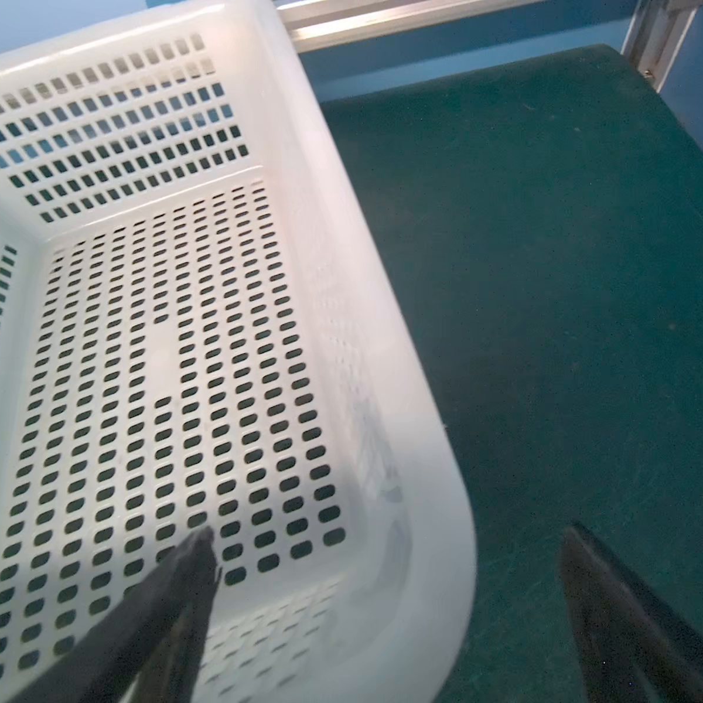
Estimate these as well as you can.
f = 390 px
Q1. what sideways move puts the gripper in line with the white perforated plastic basket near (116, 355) (inches)? No need to be exact.
A1. 6 inches left.

Q2. What is the remaining forward travel for the fingers to reach the white perforated plastic basket (inches)? No need to be exact.
A2. Around 6 inches.

